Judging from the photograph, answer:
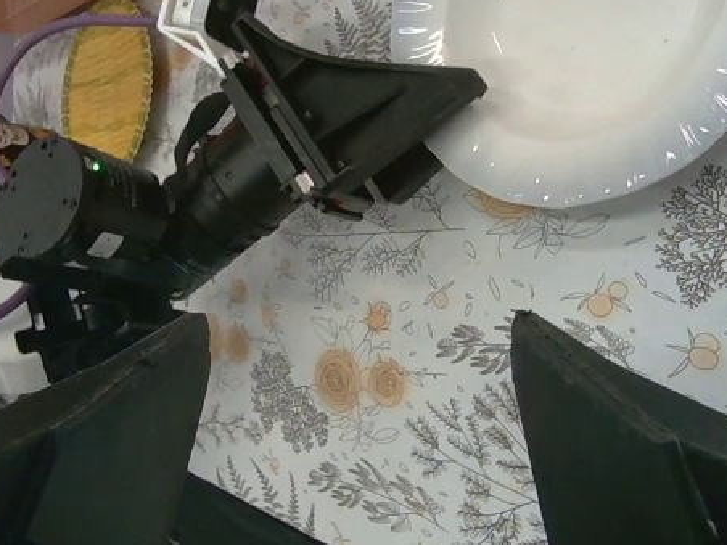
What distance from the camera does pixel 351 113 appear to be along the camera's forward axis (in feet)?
0.95

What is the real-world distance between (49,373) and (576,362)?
31.9cm

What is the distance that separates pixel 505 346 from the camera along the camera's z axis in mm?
321

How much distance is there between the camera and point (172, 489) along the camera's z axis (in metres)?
0.12

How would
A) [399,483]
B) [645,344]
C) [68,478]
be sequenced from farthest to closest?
[399,483] → [645,344] → [68,478]

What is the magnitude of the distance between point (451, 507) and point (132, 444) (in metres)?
0.28

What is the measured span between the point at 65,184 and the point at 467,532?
0.868 feet

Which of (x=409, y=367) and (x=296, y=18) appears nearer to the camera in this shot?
(x=409, y=367)

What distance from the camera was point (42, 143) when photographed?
283mm

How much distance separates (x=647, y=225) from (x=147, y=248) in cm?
23.3

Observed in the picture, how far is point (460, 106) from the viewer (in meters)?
0.28

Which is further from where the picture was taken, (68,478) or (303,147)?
(303,147)

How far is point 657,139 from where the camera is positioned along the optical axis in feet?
0.77

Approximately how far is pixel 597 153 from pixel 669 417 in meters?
0.19

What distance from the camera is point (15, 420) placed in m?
0.09

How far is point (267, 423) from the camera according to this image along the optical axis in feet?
1.49

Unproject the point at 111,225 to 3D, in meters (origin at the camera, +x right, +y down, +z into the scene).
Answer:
(-0.114, -0.021, 0.285)

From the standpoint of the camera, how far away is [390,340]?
1.225 feet

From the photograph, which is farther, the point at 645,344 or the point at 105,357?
the point at 105,357

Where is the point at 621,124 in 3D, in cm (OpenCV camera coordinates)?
(10.4, -6.0, 25.1)

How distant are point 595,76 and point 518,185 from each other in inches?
2.47

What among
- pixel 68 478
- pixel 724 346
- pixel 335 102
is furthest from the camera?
pixel 335 102

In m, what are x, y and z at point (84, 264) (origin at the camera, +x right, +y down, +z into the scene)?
(-0.133, -0.004, 0.300)
